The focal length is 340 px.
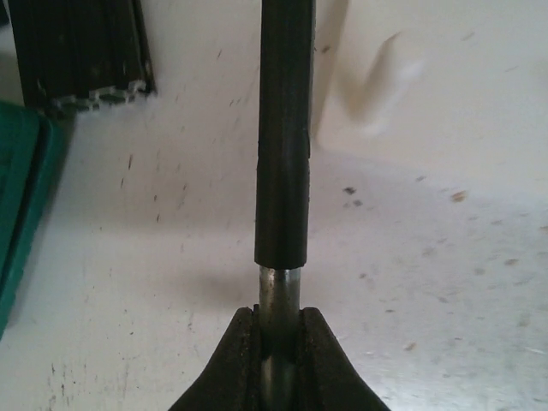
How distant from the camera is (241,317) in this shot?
3.31 inches

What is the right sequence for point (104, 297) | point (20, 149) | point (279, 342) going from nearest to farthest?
point (279, 342) < point (20, 149) < point (104, 297)

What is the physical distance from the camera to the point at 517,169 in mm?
162

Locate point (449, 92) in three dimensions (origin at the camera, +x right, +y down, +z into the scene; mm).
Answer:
(85, -59, 165)

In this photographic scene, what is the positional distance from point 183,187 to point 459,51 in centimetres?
14.9

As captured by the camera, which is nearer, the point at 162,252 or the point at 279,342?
the point at 279,342

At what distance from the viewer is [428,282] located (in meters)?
0.163

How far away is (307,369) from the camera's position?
0.221 ft

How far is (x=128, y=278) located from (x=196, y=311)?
1.55 inches

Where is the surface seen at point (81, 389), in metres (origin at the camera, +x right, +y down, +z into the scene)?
(-0.103, 0.094, 0.172)

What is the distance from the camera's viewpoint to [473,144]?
164 mm

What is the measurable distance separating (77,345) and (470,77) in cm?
24.2

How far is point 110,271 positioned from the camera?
0.173 meters

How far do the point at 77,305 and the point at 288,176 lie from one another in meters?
0.157

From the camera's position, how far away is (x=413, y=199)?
16.5 cm

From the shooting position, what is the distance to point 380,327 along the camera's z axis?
164 mm
